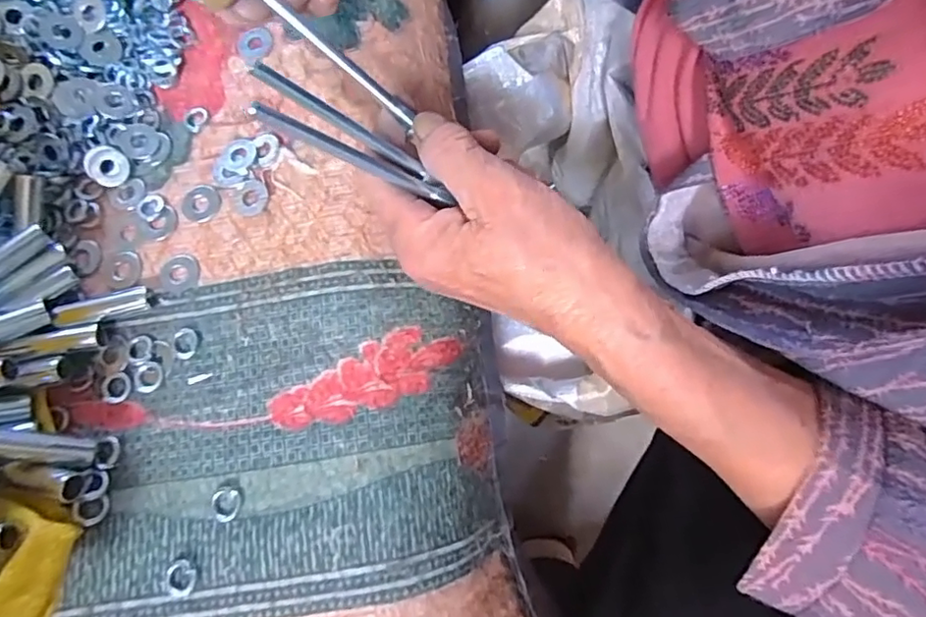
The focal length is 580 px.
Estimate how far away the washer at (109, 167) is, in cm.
28.9
